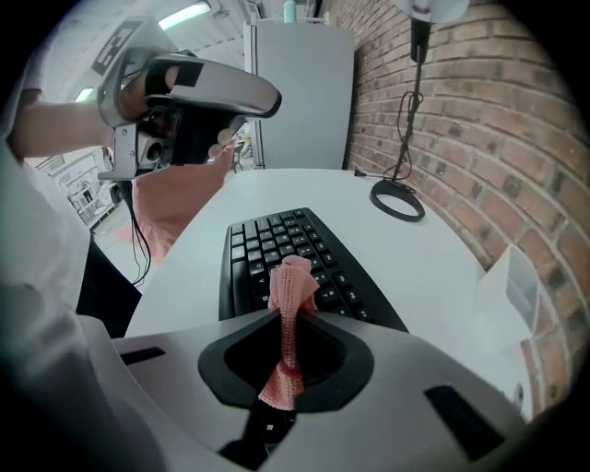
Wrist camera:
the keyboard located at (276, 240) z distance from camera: 17.9cm
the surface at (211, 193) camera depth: 51.7cm
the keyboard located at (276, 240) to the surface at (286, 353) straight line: 12.6cm
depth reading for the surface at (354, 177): 42.2cm
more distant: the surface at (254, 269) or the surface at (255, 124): the surface at (255, 124)
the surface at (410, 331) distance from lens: 10.1cm
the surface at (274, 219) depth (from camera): 21.0cm
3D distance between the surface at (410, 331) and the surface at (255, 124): 92.9cm
